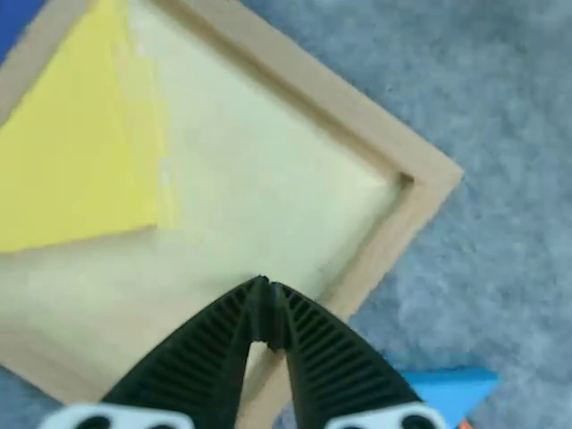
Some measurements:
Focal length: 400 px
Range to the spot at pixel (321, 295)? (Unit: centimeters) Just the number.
11.7
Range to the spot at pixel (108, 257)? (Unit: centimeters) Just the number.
11.5
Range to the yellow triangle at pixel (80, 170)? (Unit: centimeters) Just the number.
10.9
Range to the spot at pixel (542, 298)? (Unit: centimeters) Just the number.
12.1
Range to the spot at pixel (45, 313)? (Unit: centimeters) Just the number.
11.5
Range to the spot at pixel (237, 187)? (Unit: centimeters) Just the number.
11.3
